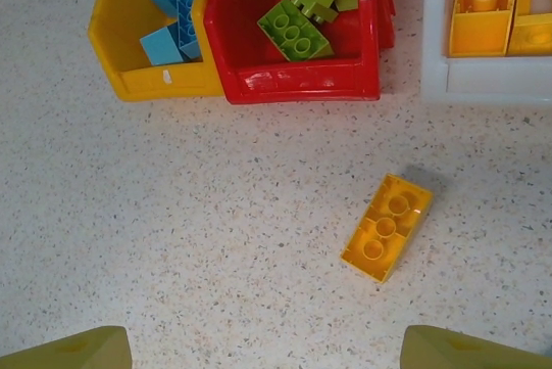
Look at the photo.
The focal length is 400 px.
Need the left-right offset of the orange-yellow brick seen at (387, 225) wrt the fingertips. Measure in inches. right by 3.1 in
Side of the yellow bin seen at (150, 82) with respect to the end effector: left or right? left
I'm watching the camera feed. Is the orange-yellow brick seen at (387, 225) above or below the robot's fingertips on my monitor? above
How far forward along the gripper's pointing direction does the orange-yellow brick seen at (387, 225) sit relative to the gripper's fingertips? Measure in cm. 15.0 cm
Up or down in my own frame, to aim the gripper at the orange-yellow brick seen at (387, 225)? down
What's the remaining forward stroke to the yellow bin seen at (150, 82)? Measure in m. 0.293 m
